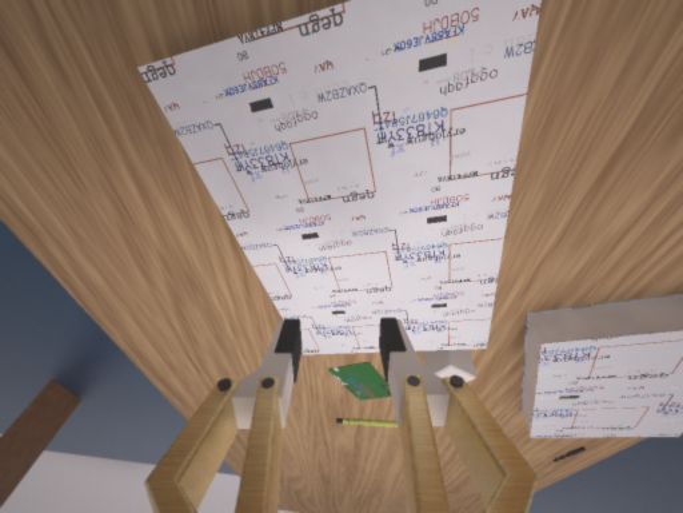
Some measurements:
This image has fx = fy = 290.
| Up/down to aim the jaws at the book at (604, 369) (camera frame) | down |
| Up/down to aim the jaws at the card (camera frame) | down |
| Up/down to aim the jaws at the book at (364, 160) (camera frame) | up |
